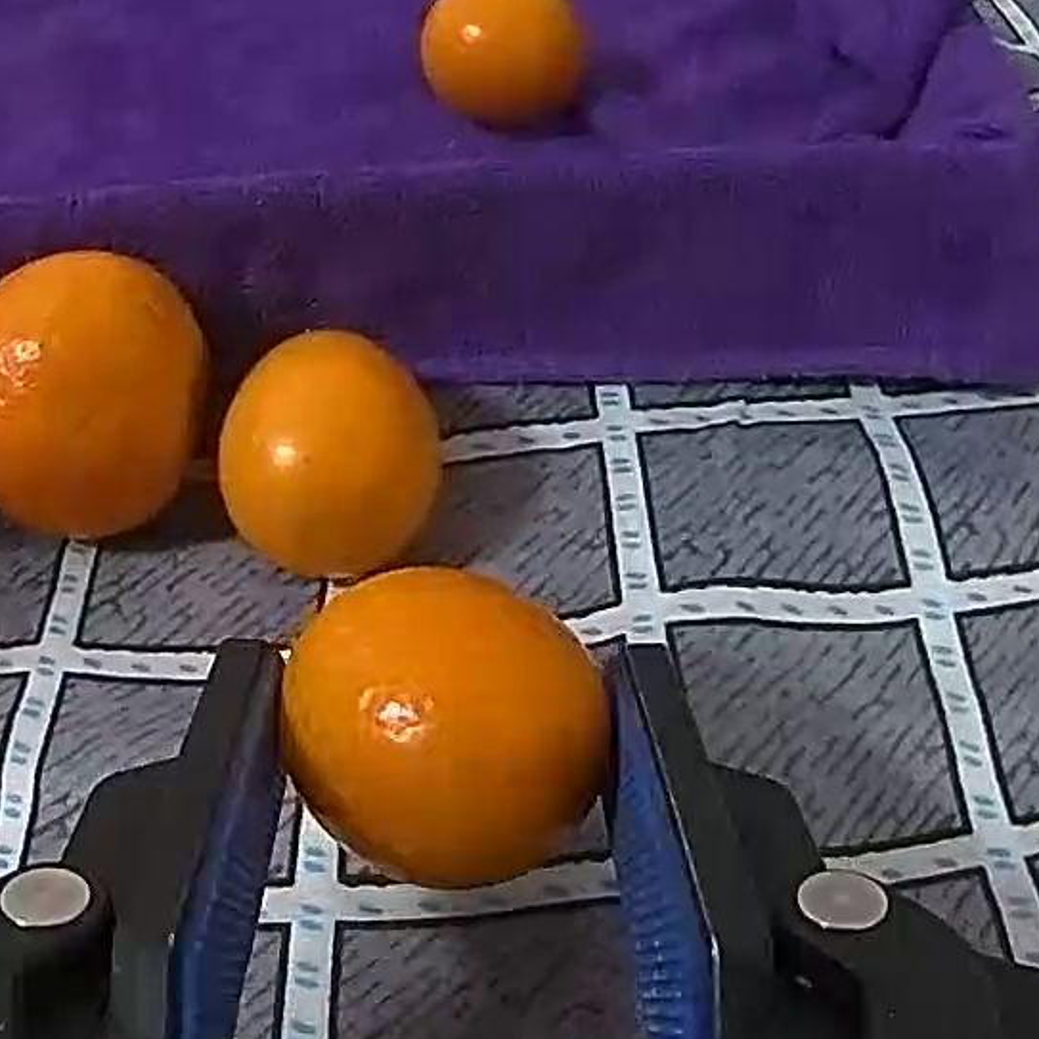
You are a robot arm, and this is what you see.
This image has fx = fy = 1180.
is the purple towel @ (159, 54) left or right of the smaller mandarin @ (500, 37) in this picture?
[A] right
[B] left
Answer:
[B] left
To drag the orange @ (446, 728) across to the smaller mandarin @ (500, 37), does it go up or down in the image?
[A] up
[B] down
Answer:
[A] up
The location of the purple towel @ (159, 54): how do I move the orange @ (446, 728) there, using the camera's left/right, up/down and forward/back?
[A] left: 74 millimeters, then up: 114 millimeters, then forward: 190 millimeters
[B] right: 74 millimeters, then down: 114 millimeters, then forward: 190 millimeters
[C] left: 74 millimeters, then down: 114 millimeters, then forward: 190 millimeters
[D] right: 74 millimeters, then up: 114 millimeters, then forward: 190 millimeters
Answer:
[A] left: 74 millimeters, then up: 114 millimeters, then forward: 190 millimeters
